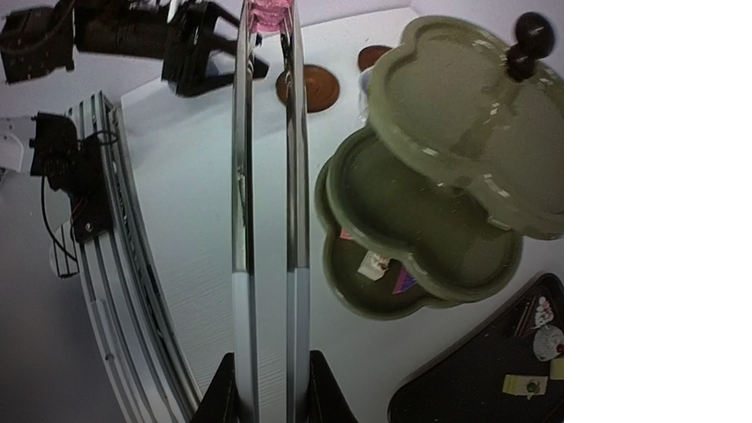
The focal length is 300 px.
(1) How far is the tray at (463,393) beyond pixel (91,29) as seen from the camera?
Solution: Something like 0.09 meters.
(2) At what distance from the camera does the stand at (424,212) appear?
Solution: It's about 0.27 meters away.
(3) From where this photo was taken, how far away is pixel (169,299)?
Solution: About 0.38 meters from the camera.
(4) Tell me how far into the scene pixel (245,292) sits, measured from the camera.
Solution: 0.07 meters, roughly.
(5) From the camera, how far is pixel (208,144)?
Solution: Pixel (208,144) sits about 0.47 meters away.
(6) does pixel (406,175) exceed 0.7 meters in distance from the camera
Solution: no
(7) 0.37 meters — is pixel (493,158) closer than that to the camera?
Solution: yes
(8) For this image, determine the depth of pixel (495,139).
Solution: About 0.17 meters from the camera.
